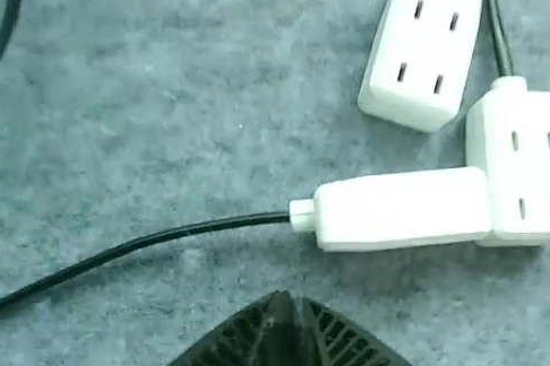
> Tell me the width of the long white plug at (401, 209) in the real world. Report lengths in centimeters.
Approximately 2.1cm.
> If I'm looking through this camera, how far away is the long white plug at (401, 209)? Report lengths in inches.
Approximately 5.6in.
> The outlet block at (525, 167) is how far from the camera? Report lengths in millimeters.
Approximately 155mm.
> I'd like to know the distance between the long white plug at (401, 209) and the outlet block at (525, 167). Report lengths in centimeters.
Approximately 4.3cm.
